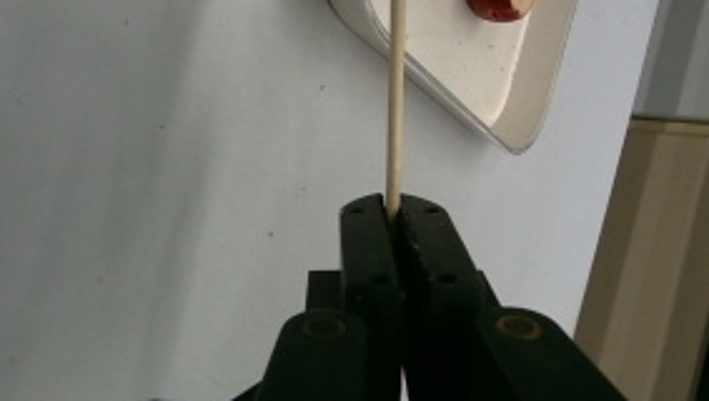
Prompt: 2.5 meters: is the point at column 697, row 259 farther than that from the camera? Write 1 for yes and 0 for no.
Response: 0

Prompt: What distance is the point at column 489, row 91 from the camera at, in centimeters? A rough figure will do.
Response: 23 centimeters

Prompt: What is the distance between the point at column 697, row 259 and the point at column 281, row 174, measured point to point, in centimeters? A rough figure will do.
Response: 122 centimeters

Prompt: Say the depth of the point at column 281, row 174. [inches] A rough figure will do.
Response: 6 inches

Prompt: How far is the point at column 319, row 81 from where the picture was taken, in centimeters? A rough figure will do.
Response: 15 centimeters

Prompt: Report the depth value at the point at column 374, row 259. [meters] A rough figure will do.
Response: 0.08 meters

